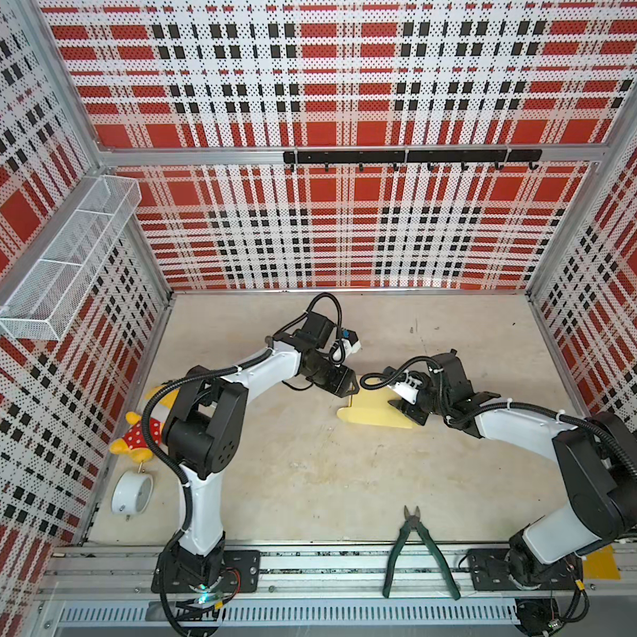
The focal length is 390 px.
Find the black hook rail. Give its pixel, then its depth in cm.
(292, 159), 89.5 cm
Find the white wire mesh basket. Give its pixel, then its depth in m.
(74, 256), 0.781 m
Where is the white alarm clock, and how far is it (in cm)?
(132, 492), 77.8 cm
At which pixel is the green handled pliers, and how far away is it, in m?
(412, 521), 0.803 m
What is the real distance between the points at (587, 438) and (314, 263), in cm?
88.3
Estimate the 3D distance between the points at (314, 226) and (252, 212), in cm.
17.4
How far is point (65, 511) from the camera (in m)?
0.81
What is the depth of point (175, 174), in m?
0.97
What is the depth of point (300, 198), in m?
1.03
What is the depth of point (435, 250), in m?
1.18
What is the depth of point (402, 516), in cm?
81.5
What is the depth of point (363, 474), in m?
0.87
